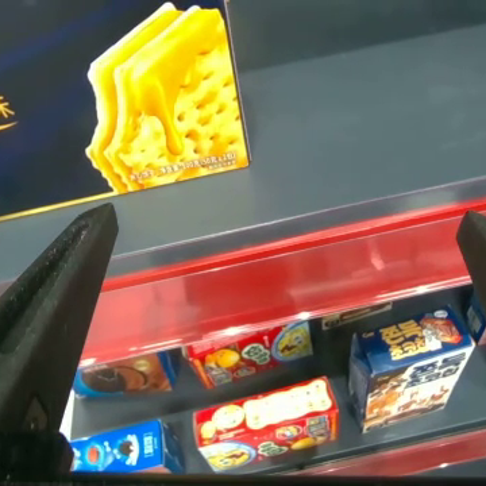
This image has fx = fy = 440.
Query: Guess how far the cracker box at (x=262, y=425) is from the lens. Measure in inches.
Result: 17.4 inches
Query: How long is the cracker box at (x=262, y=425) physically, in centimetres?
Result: 14.5 centimetres
